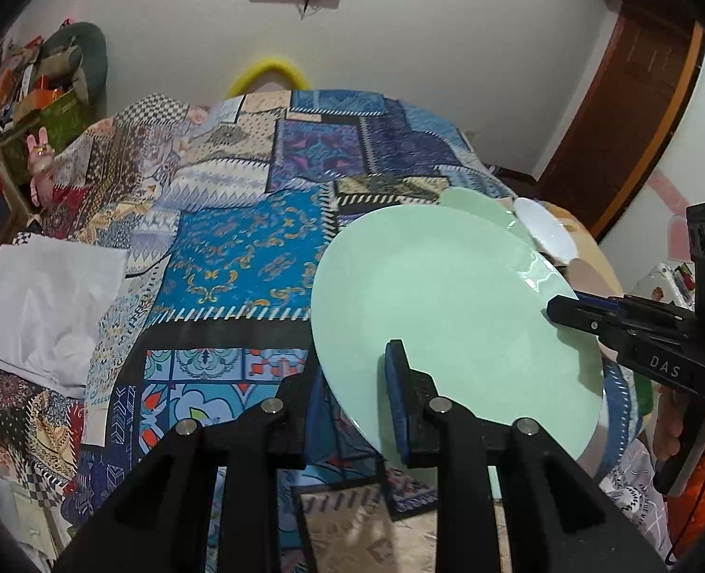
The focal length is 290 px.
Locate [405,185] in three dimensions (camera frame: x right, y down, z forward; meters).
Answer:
(0.092, -0.176, 0.478)

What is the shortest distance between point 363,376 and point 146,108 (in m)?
0.90

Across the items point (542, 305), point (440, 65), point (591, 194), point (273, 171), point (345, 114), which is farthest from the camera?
point (591, 194)

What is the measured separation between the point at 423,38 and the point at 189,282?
159.8cm

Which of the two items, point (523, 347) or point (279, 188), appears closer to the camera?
point (523, 347)

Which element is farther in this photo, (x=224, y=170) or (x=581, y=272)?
(x=224, y=170)

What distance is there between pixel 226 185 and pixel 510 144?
6.925 ft

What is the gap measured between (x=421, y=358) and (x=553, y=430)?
89 mm

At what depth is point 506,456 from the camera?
61mm

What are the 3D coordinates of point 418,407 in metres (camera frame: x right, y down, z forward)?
(0.019, 0.036, 0.078)

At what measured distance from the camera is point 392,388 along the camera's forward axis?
9.5 cm

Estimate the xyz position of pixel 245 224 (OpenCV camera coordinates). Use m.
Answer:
(-0.124, -0.071, 0.312)

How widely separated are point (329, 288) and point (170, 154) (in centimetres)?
72.1

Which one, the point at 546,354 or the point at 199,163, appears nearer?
the point at 546,354

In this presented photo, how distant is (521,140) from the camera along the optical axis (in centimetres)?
172.5

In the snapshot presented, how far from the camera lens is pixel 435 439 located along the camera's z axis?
67mm

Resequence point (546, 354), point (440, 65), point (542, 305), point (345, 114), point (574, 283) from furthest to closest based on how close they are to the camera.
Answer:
point (440, 65) → point (345, 114) → point (574, 283) → point (542, 305) → point (546, 354)

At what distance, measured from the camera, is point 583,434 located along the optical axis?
10.5 centimetres

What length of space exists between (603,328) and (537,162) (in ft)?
8.29

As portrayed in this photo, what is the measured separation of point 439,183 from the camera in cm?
53.1

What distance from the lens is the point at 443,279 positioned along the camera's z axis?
161 millimetres

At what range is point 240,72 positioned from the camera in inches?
40.78

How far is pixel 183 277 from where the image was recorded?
268 mm
